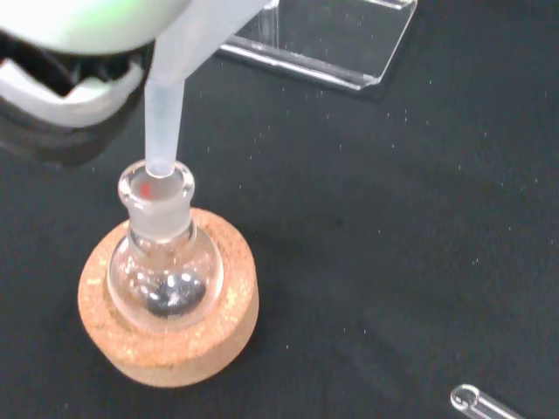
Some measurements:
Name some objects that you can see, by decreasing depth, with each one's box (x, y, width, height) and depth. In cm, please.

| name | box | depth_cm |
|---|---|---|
| clear acrylic stand | [220, 0, 198, 93] | 37.2 |
| glass round-bottom flask | [107, 161, 117, 172] | 22.3 |
| cork ring stand | [78, 209, 181, 179] | 22.3 |

